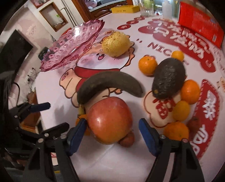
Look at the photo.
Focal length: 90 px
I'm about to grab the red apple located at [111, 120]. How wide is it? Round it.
approx. 5 cm
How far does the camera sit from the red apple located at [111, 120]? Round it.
approx. 9 cm
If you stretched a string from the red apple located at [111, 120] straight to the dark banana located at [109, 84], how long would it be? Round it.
approx. 9 cm
